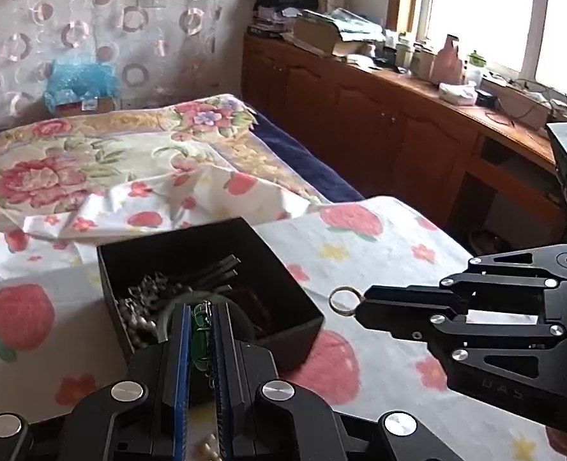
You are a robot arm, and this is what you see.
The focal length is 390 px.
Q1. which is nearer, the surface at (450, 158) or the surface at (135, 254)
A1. surface at (135, 254)

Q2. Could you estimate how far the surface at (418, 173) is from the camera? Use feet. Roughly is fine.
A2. 5

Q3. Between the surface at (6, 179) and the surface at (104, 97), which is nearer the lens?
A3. surface at (6, 179)

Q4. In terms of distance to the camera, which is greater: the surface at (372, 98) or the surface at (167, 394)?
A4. surface at (372, 98)

